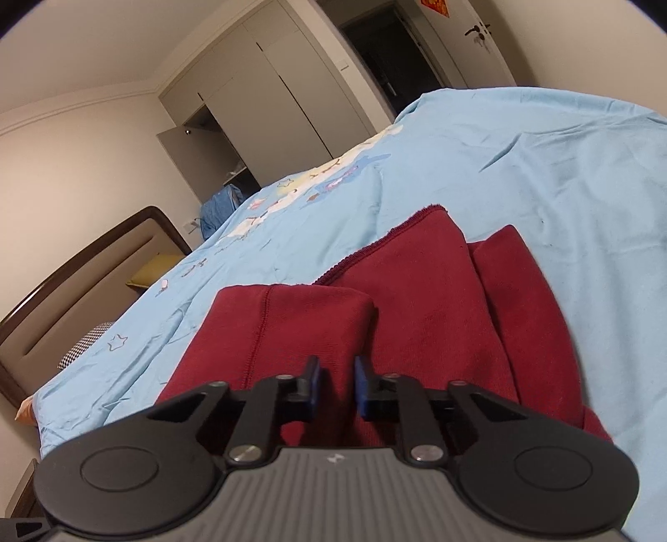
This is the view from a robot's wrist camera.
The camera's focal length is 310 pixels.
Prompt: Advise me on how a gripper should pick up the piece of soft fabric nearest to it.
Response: Pinch a raised fold of the fabric gently between the fingers and lift slowly so that it doesn't slip out or snag.

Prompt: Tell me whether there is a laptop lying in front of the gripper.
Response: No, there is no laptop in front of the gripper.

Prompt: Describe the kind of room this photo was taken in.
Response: It is a bedroom with pale walls and built-in cabinets.

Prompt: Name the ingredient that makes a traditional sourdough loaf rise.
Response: A sourdough starter

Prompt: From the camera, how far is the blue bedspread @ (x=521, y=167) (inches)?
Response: 10.8 inches

